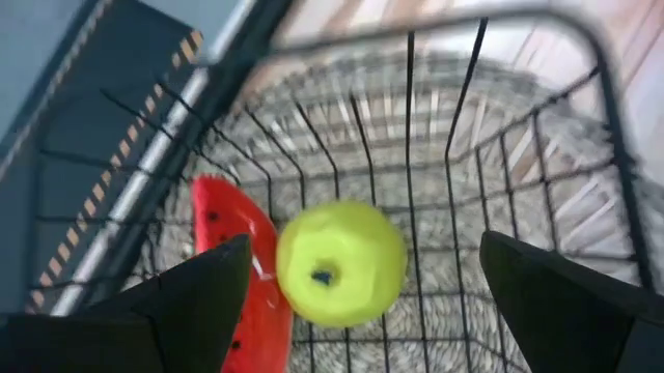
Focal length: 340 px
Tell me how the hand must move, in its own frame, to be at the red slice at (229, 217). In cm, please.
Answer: 7 cm left; 3 cm down; 8 cm forward
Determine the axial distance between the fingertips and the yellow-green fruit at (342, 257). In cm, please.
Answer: 5 cm
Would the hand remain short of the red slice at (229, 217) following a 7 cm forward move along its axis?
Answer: yes
